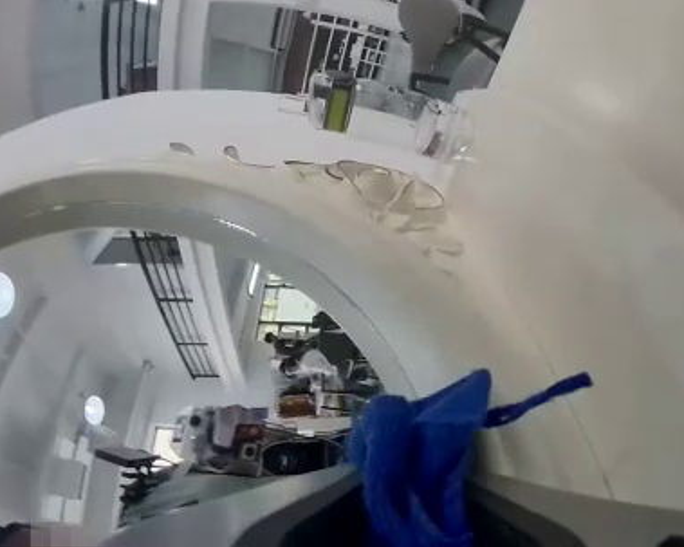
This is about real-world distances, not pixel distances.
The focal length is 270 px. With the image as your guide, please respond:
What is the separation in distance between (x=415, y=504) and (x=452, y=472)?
17 mm

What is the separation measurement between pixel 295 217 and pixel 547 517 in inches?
8.05

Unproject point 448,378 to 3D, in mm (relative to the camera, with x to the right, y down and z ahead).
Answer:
(54, 53, 126)

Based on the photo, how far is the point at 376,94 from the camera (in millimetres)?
259

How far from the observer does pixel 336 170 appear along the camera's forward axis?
0.311m

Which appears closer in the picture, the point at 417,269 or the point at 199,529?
the point at 199,529

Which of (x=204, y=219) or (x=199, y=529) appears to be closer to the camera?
(x=199, y=529)

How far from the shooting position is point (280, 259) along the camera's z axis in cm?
21.3

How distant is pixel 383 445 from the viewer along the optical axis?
76mm

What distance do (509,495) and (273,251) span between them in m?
0.206

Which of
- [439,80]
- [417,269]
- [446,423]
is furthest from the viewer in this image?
[439,80]

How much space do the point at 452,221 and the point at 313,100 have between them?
186 millimetres

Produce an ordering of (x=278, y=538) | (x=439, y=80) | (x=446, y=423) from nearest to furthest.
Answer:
(x=278, y=538)
(x=446, y=423)
(x=439, y=80)

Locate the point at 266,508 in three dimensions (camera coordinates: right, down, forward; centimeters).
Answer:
(-2.5, 6.5, 6.1)

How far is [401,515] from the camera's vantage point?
0.196 ft

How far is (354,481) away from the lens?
73 mm

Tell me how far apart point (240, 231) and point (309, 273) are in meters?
0.070

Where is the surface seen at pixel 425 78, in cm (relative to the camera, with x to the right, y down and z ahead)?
(36.4, -99.2, 123.3)

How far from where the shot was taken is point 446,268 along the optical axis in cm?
19.6

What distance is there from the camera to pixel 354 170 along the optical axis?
1.019 feet

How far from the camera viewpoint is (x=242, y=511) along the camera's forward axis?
0.059 meters

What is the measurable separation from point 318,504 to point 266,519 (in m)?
0.015

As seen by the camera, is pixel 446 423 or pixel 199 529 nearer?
pixel 199 529
